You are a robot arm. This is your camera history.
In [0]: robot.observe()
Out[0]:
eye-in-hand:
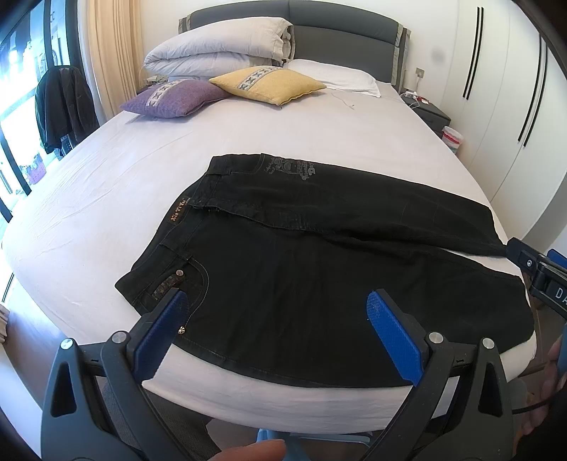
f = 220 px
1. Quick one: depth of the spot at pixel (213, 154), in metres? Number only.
0.580
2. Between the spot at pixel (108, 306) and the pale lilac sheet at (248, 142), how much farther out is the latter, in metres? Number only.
0.308
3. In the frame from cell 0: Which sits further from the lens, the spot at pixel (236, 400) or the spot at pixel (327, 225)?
spot at pixel (327, 225)
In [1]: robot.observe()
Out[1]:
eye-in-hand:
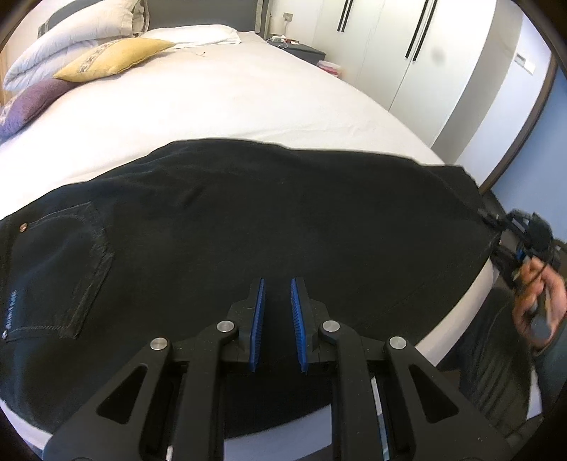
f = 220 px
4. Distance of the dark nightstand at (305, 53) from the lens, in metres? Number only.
1.261
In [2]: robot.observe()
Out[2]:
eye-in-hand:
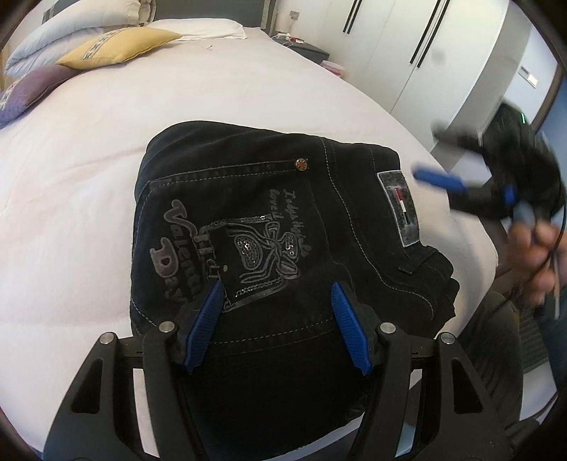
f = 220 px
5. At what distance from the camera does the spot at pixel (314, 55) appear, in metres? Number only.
1.231
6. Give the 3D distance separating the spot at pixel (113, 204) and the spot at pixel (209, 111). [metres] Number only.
0.195
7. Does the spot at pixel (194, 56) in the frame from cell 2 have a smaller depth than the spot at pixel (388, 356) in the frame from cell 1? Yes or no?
no
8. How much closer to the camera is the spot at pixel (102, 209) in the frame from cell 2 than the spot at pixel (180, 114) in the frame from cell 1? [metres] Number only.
0.197
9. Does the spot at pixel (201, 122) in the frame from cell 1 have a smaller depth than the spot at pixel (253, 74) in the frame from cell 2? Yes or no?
yes
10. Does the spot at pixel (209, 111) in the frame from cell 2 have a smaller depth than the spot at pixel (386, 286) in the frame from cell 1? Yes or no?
no
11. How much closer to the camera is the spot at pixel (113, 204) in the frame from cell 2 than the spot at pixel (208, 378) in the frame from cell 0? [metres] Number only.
0.070
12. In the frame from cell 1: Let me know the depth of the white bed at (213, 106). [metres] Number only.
0.385
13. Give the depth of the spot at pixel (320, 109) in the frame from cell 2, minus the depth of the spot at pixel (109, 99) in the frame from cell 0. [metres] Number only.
-0.758
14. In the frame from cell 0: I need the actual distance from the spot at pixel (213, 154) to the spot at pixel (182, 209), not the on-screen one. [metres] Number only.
0.264
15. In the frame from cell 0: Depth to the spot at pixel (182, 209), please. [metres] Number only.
0.386
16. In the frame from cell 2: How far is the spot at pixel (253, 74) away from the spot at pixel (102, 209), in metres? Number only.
0.446
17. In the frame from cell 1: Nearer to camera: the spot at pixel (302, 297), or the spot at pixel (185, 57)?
spot at pixel (302, 297)
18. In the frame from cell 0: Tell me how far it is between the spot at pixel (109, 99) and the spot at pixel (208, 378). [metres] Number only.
1.930
